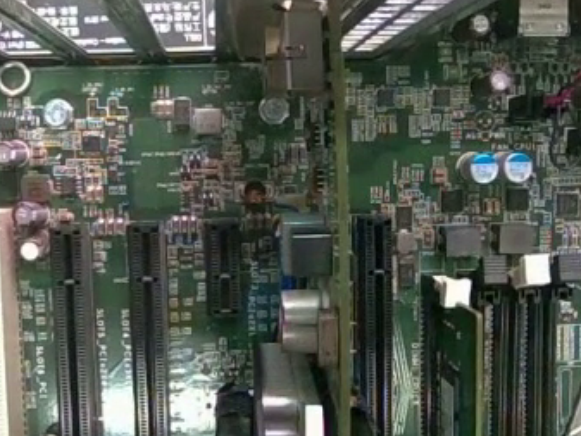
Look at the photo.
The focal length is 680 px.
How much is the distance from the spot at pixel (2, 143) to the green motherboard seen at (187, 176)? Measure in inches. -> Close to 1.9 in.
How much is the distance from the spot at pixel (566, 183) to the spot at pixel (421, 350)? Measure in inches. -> Close to 2.5 in.
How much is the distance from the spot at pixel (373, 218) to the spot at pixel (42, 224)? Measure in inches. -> Close to 3.4 in.
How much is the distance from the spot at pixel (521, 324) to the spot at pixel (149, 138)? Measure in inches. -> Close to 4.6 in.
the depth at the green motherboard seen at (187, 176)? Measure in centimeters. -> That's 18.4 cm.
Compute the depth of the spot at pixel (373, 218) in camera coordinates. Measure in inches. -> Its depth is about 7.2 in.
